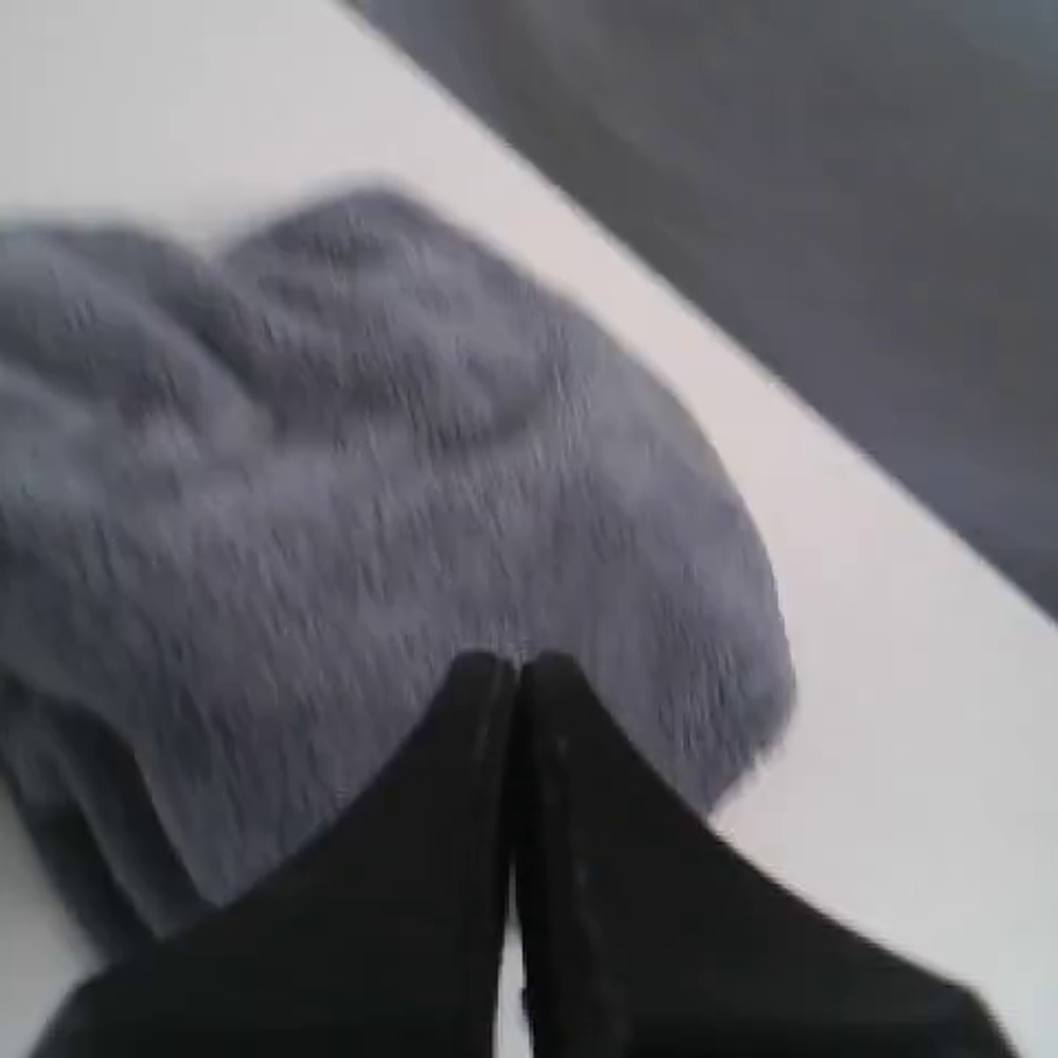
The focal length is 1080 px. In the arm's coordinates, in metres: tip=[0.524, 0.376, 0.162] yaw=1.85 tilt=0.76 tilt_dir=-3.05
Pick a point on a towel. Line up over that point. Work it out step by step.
Towel: at (212, 501)
Where the gripper would land: (372, 867)
Offset right in the image ≈ -0.041 m
Offset up in the image ≈ 0.056 m
Image right, in the arm's axes = (cos(yaw), sin(yaw)) = (cos(1.85), sin(1.85)) = (-0.276, 0.961)
Image up, in the arm's axes = (-sin(yaw), cos(yaw)) = (-0.961, -0.276)
Move = offset right * image right + offset up * image up = -0.041 * (-0.276, 0.961) + 0.056 * (-0.961, -0.276) = (-0.042, -0.055) m
Target = tip + move = (0.524, 0.376) + (-0.042, -0.055) = (0.482, 0.321) m
Distance to move = sqrt((-0.042)^2 + (-0.055)^2) = 0.069 m
Lined up before the move (within 0.02 m)? 0.069 >= 0.02, so no
